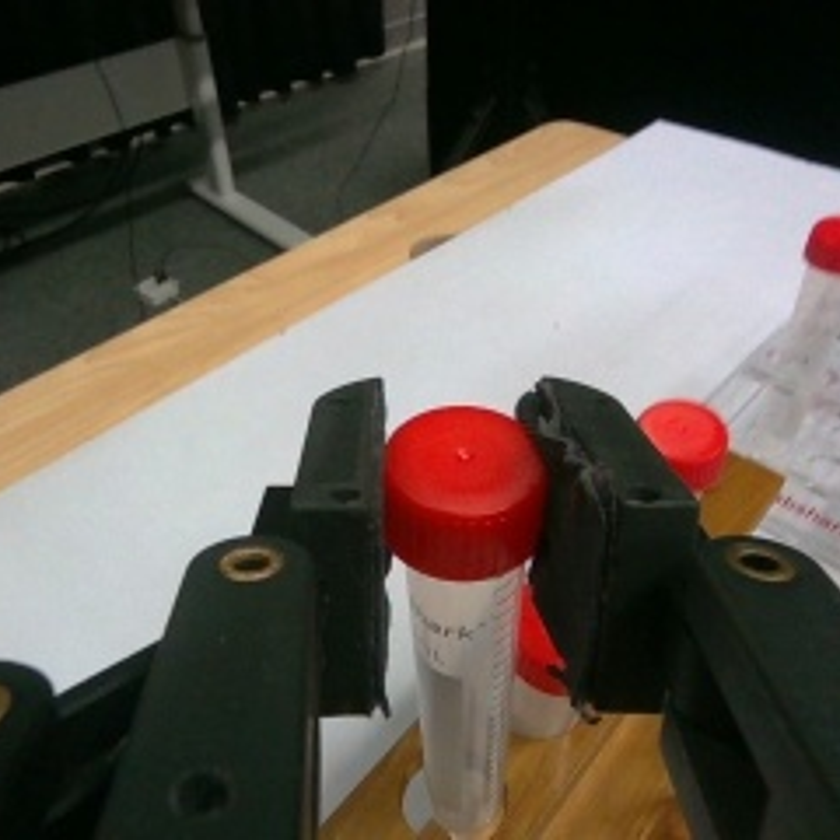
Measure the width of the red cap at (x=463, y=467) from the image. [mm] Somewhere near 17 mm.
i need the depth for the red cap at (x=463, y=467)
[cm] Roughly 8.1 cm.
